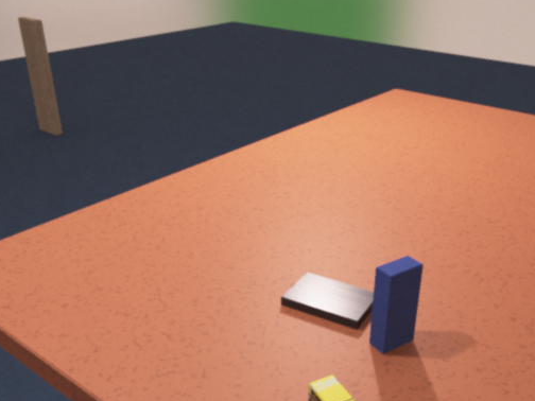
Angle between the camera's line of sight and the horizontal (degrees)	25
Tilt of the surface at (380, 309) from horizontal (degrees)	90
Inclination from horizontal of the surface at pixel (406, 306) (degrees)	90
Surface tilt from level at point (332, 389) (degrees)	0
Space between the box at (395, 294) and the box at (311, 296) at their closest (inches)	0.9
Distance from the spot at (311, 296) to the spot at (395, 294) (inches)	4.5
